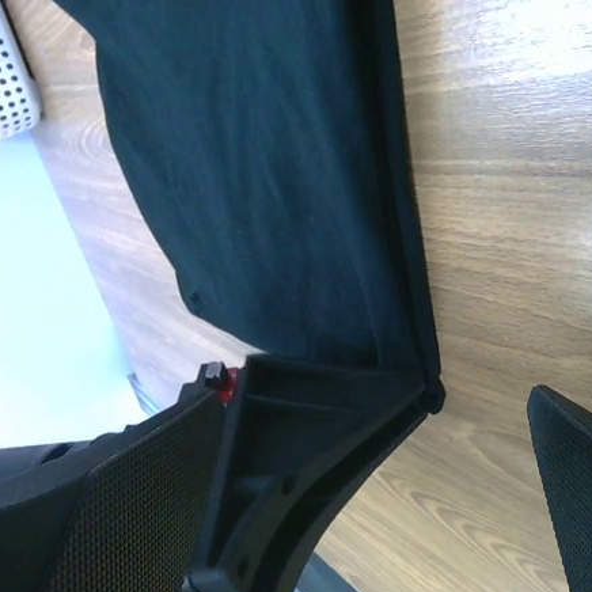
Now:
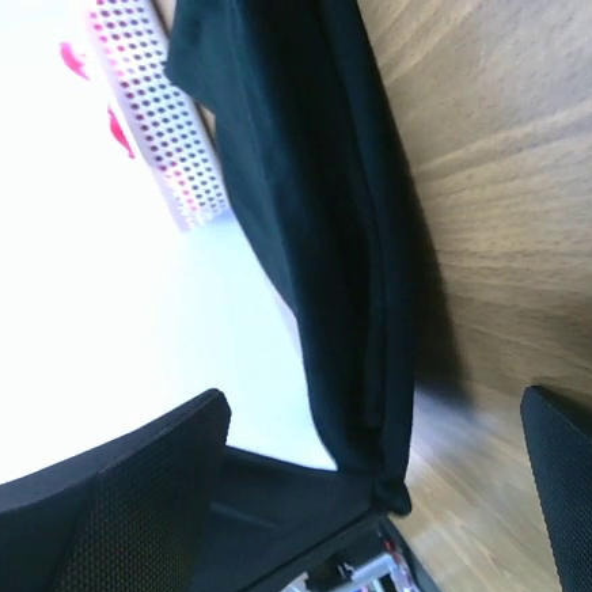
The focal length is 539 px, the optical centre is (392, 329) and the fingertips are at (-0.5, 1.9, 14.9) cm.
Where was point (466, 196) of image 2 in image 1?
[467, 192]
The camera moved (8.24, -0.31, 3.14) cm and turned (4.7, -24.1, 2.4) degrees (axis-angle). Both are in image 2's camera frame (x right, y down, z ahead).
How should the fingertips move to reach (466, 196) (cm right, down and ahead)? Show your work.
Match in image 1: (467, 192)
Lens distortion: small
Corrected for the turn = (467, 192) rotated by (-4.7, 24.1, -2.4) degrees = (719, 212)
Shift in x = 719 - 466 = 253 px
Pixels from centre = 719 - 392 = 327 px
Depth = (focal length * move right - pixels from centre * move ahead) / shift = (539 * 8.24 - 327 * 3.14) / 253 = (4441.36 - 1026.78) / 253 = 3414.58 / 253 = 13.5 cm
Right of the camera = (x - centre x) * depth / focal length = (466 - 392) * 13.5 / 539 = 1.9 cm
Down from the camera = (y - centre y) * depth / focal length = (196 - 329) * 13.5 / 539 = -3.3 cm
From the fingertips = (right, down, depth) - fingertips = (1.9, -3.3, 13.5) - (-0.5, 1.9, 14.9) = (2.4, -5.2, -1.4) cm
Would the fingertips close on that exact spot? no
